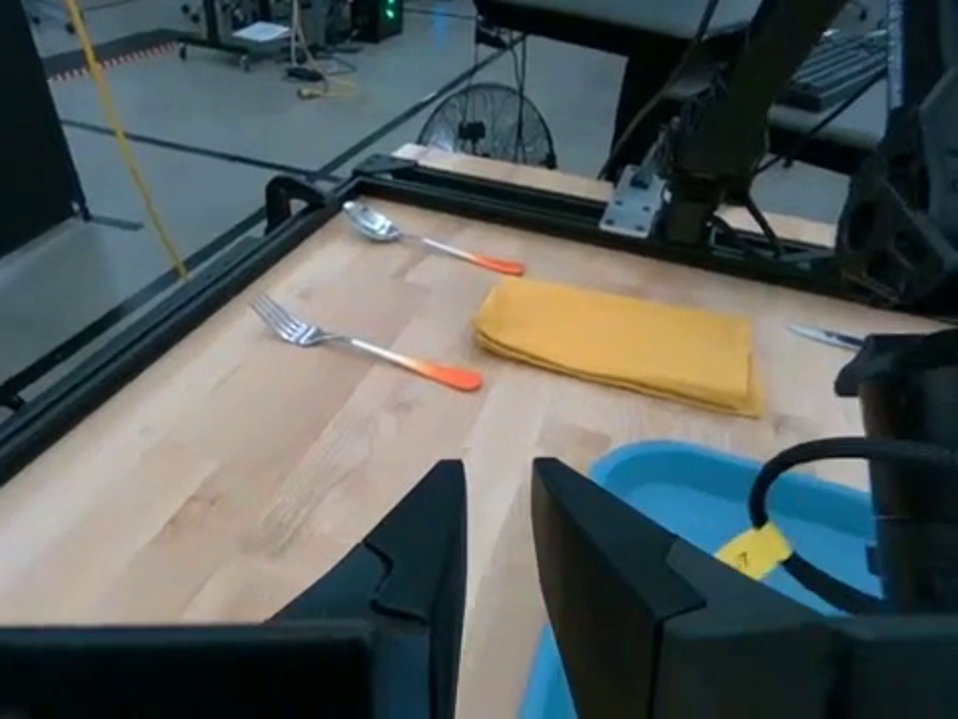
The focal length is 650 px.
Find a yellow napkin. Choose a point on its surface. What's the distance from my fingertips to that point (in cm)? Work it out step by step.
Where the fingertips would meet: at (492, 479), depth ~ 11.0 cm
Yellow napkin: at (663, 350), depth ~ 55.3 cm
Ahead = object depth - fingertip depth = 55.3 - 11.0 = 44.3 cm
Right of the fingertips ~ 18.8 cm
Down from the fingertips ~ -3.3 cm
Distance = sqrt(ahead**2 + right**2 + down**2) = sqrt(44.3**2 + 18.8**2 + (-3.3)**2) = 48.2 cm
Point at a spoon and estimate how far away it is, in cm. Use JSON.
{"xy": [372, 222], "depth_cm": 71.2}
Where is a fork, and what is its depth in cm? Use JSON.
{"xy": [304, 336], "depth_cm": 55.7}
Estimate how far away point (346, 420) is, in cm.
48.0
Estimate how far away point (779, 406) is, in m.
0.514
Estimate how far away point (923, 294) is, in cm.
20.3
